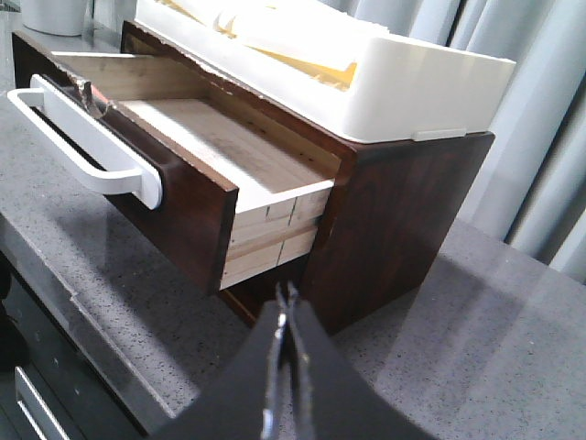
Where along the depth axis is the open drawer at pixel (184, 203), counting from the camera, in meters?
approximately 0.289 meters
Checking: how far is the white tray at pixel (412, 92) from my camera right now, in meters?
approximately 0.343 meters
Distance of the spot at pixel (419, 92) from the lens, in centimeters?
approximately 34.9 centimeters
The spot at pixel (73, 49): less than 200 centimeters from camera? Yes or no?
yes
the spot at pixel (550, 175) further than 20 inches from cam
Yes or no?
yes
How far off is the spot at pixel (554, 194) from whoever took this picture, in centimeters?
approximately 72.4 centimeters
